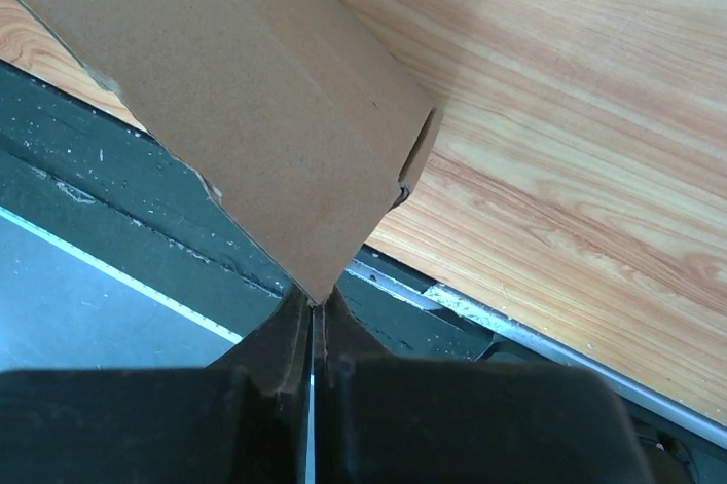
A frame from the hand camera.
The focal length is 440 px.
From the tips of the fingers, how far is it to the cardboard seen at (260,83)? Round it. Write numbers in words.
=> seven centimetres
